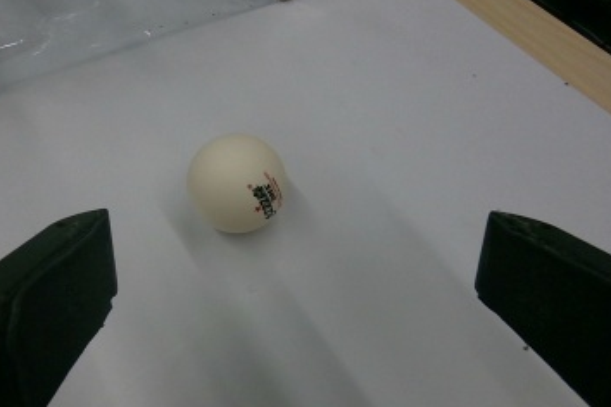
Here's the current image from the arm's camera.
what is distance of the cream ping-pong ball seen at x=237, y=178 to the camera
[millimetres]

About 134 millimetres.

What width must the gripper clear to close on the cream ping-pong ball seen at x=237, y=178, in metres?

About 0.037 metres.

